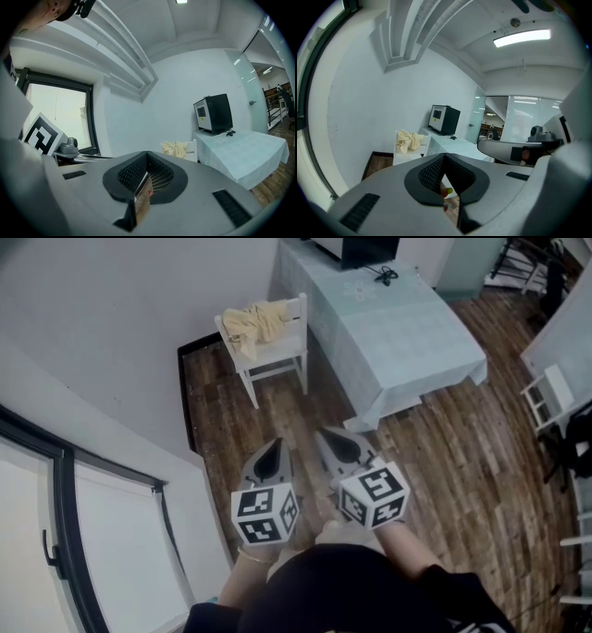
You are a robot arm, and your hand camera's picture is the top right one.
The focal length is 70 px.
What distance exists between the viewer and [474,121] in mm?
2374

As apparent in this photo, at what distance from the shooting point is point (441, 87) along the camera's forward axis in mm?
1537

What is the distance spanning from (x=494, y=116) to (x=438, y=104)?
12.051 feet

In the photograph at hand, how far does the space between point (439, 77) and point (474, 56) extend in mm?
1979

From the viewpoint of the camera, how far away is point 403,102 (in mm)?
1180

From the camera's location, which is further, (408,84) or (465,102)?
(465,102)

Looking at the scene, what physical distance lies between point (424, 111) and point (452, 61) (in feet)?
5.72

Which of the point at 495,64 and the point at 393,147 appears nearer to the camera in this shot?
the point at 393,147

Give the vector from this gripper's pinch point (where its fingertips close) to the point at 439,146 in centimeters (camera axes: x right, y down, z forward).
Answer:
(-5.6, 26.2, 64.8)

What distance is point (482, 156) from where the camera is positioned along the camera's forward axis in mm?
662

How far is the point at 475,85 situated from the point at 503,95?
45.51 inches

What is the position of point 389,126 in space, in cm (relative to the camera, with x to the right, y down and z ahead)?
(-101.4, 13.8, 110.0)

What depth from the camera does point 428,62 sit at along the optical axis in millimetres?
1277

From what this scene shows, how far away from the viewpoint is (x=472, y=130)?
2359 millimetres

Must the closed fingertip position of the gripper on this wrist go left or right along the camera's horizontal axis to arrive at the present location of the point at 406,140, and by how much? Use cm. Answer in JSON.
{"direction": "left", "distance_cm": 33.3}

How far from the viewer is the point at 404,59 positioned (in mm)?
1005

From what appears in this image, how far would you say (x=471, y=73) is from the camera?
220.2 cm

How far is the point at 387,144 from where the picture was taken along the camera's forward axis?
3.583 ft

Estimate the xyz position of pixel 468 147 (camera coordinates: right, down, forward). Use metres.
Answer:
(0.312, 0.381, 0.844)

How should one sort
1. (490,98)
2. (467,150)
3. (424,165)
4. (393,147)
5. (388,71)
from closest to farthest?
(424,165) → (467,150) → (388,71) → (393,147) → (490,98)

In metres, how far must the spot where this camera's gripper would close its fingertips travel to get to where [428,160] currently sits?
0.04

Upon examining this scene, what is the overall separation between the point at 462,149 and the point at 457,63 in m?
2.35

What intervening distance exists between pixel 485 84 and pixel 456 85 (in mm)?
1879

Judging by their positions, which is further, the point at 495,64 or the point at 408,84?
the point at 495,64

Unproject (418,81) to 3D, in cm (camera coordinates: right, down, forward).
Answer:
(-51.9, -75.0, 125.0)

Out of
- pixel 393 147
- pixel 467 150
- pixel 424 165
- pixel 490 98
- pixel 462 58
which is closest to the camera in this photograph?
pixel 424 165

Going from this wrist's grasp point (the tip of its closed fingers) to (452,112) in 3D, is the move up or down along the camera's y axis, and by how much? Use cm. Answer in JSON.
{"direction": "up", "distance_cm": 15.4}
